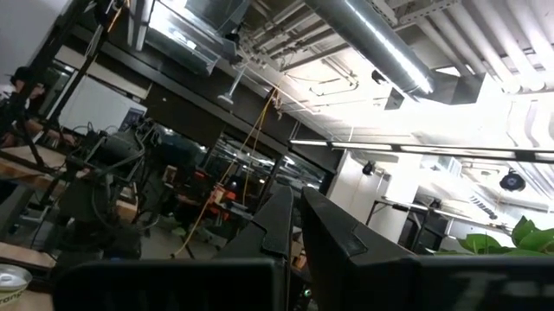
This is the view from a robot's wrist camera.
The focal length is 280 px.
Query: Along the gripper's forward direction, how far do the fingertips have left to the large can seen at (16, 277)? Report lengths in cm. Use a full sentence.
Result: Counting only the direction the gripper points, the large can seen at (16, 277) is ahead of the jaw tips by 16.5 centimetres.
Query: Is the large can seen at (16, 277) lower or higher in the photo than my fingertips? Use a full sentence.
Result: In the photo, the large can seen at (16, 277) appears lower than the fingertips.
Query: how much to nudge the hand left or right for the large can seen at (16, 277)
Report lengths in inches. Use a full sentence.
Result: The left-right offset of the large can seen at (16, 277) with respect to the end effector is 12.6 inches left.
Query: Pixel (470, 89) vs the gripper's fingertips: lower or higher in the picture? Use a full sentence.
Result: In the picture, pixel (470, 89) appears higher than the gripper's fingertips.
